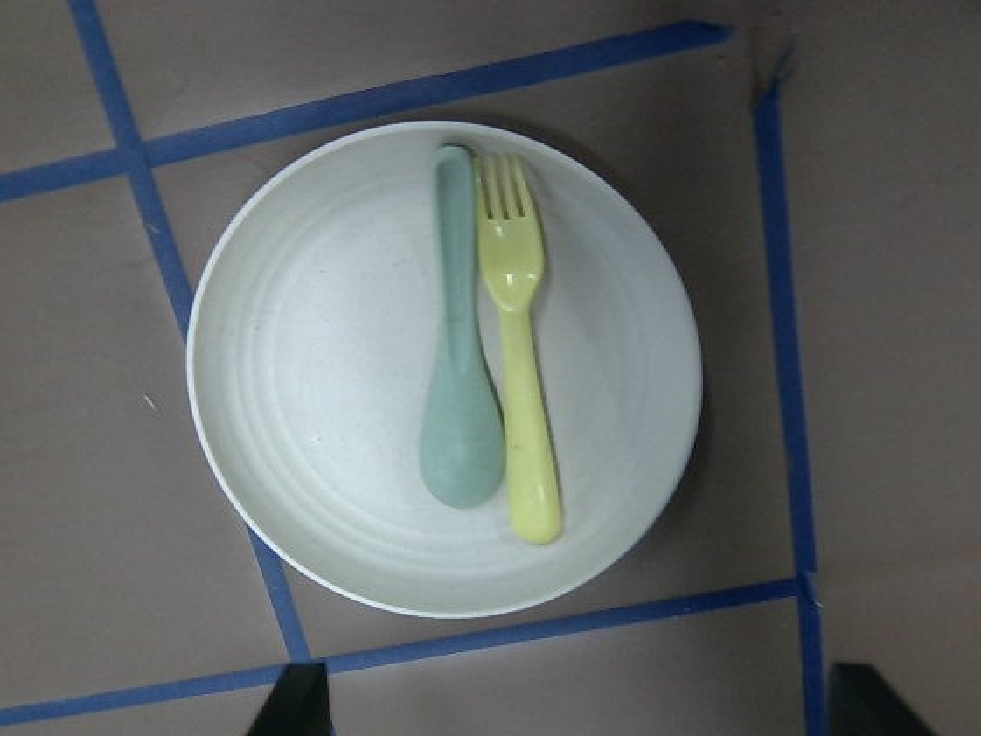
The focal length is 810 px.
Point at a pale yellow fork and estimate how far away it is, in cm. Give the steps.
Position in the image: (509, 231)
Edge pixels: (500, 156), (543, 542)
Span in pixels = sqrt((543 - 500)**2 + (542 - 156)**2) = 388 px
Actual span ~ 15.9 cm
Depth = focal length * actual span / span in pixels = 810 * 15.9 / 388 = 33.2 cm
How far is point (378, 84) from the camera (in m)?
0.295
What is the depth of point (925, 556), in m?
0.361
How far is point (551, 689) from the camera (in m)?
0.381
